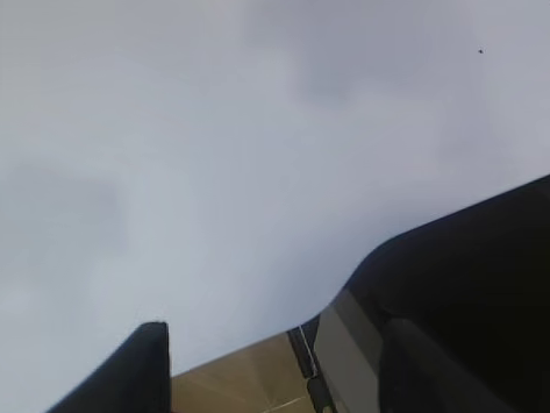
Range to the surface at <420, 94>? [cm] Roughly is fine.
28 centimeters.
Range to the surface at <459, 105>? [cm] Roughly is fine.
28 centimeters.
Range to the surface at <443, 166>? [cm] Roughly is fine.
29 centimeters.
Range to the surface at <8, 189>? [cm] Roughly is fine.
28 centimeters.
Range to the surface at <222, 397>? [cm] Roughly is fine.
108 centimeters.
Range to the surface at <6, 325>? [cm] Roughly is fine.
28 centimeters.
